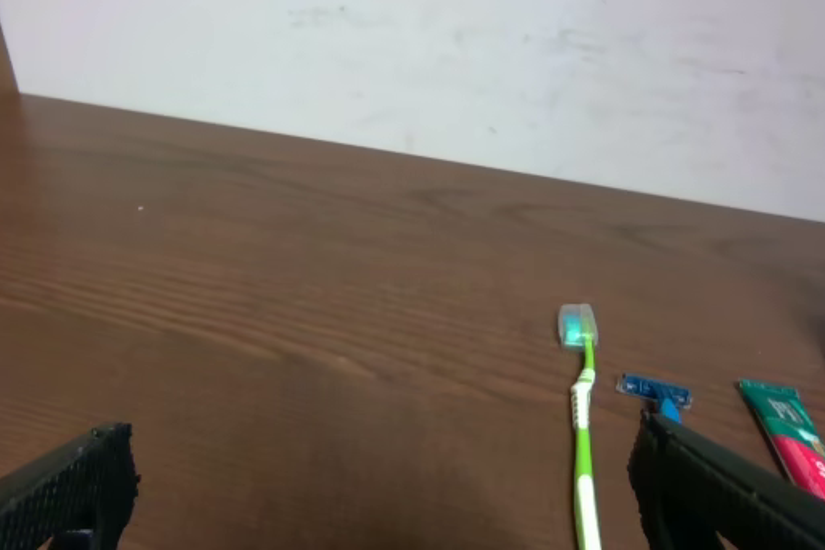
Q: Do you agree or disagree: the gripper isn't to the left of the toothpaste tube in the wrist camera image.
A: Disagree
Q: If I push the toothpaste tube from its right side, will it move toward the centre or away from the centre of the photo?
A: Toward the centre
